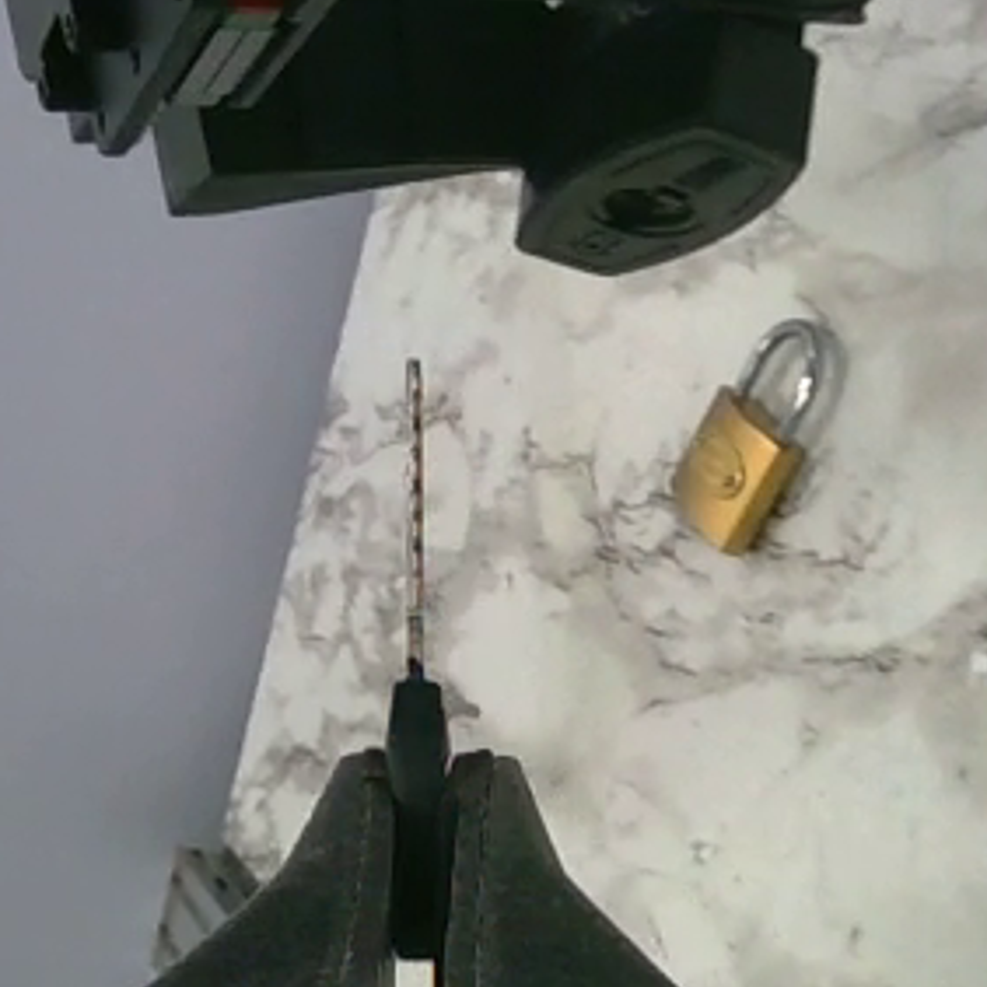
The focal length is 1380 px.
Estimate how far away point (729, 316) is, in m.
0.383
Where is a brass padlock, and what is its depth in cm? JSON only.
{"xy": [747, 453], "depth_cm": 34.2}
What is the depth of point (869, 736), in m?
0.299
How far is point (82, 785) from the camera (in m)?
0.738
